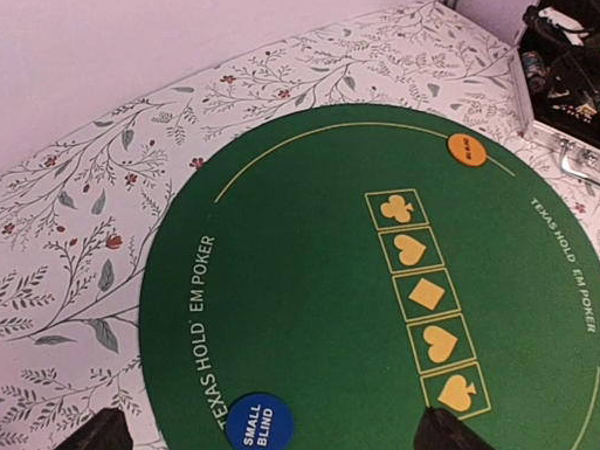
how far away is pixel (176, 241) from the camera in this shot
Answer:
34.0 cm.
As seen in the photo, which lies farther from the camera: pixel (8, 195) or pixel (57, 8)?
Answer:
Pixel (8, 195) sits farther back.
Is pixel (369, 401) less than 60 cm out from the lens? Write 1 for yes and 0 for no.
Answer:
1
